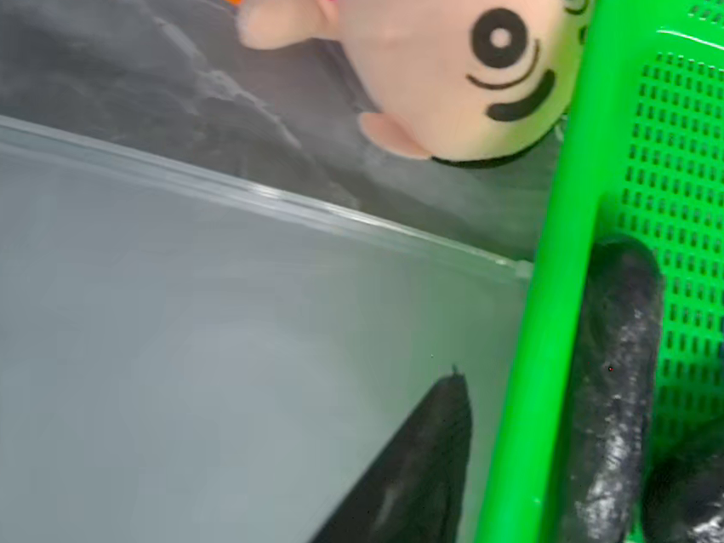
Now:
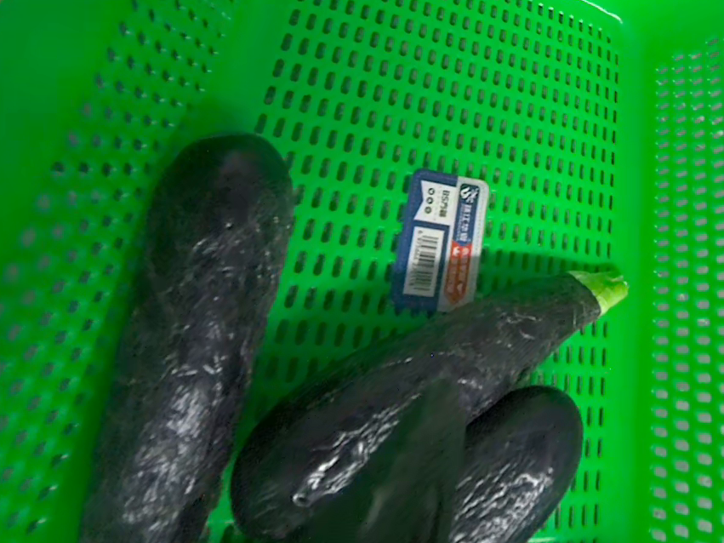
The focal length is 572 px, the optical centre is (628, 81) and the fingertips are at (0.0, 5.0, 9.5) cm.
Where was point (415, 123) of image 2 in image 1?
out of view
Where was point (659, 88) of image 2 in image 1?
out of view
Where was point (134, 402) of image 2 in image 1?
[591, 446]
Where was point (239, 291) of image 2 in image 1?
[647, 368]
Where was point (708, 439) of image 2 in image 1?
out of view
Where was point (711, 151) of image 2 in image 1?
out of view
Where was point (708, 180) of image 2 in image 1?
out of view
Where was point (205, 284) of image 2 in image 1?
[628, 361]
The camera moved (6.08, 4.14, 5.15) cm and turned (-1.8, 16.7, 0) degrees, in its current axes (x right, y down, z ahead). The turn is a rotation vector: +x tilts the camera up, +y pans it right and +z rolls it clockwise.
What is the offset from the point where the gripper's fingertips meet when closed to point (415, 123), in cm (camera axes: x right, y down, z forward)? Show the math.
Same point in image 1: out of view, so can't triangulate
Estimated depth ~ 26.2 cm
Right of the camera = (x - centre x) * depth / focal length = (415 - 628) * 26.2 / 572 = -9.8 cm
Down from the camera = (y - centre y) * depth / focal length = (123 - 81) * 26.2 / 572 = 1.9 cm
Offset = (right, down, depth) - fingertips = (-9.8, 1.9, 26.2) - (0.0, 5.0, 9.5) = (-9.8, -3.1, 16.7) cm
Is that point where the fingertips would close? no
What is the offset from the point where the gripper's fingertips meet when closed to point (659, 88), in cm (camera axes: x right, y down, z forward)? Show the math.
Same point in image 1: out of view, so can't triangulate
Estimated depth ~ 33.4 cm
Right of the camera = (x - centre x) * depth / focal length = (659 - 628) * 33.4 / 572 = 1.8 cm
Down from the camera = (y - centre y) * depth / focal length = (88 - 81) * 33.4 / 572 = 0.4 cm
Offset = (right, down, depth) - fingertips = (1.8, 0.4, 33.4) - (0.0, 5.0, 9.5) = (1.8, -4.6, 23.9) cm
Is that point where the fingertips would close? no
